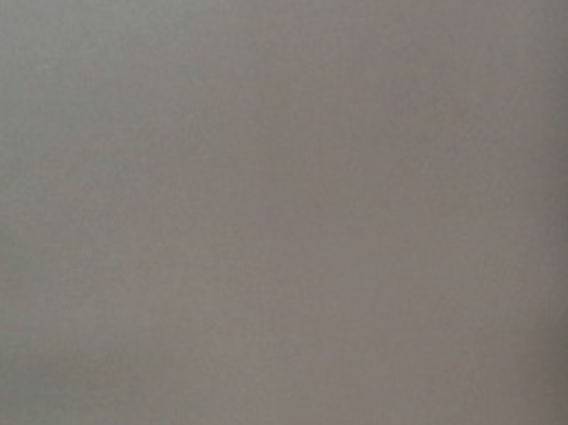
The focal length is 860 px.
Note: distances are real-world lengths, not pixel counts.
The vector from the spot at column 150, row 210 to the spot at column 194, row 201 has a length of 0.028 m.
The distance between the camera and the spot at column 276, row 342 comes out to 0.542 m.
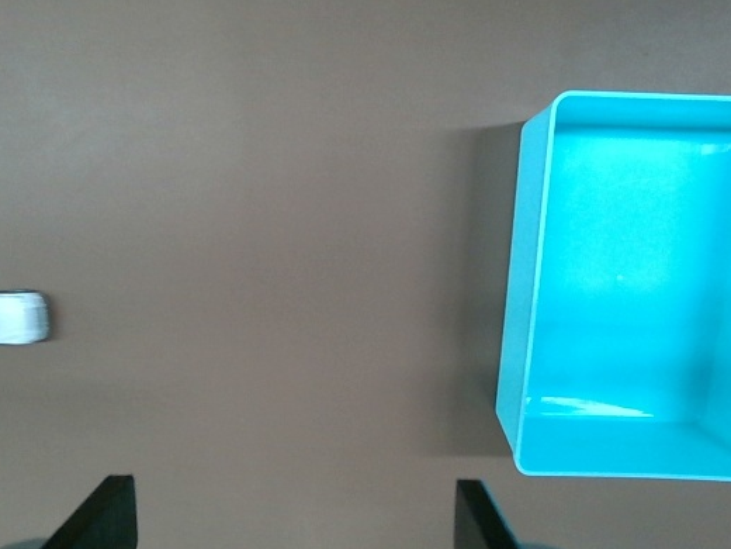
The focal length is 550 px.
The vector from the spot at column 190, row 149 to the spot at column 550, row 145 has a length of 0.313 m.
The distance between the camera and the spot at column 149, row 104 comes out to 0.492 m.
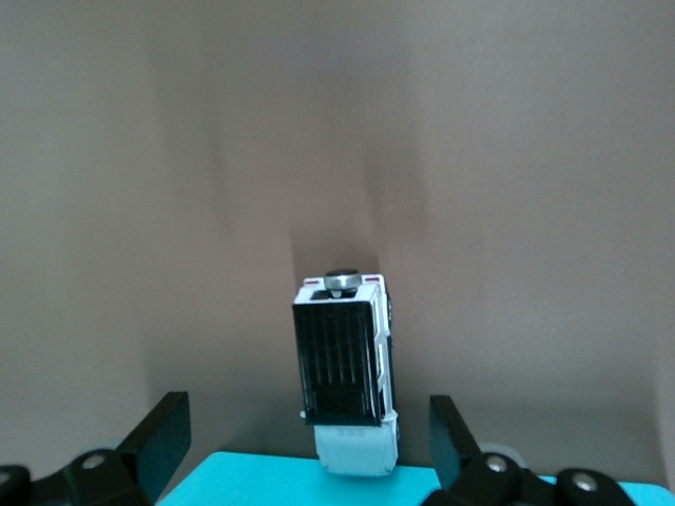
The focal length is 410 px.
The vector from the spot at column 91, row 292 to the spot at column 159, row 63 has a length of 0.167 m.
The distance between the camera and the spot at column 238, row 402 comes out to 0.271 m.
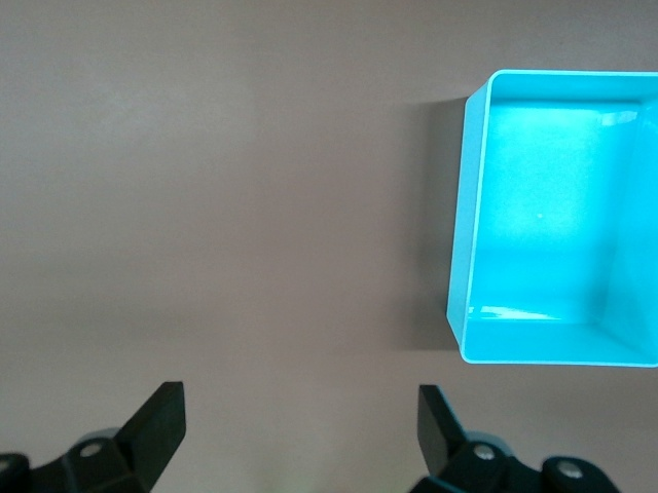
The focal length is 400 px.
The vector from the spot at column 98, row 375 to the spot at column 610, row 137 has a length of 0.759 m.
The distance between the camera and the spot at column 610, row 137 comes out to 0.491 m.
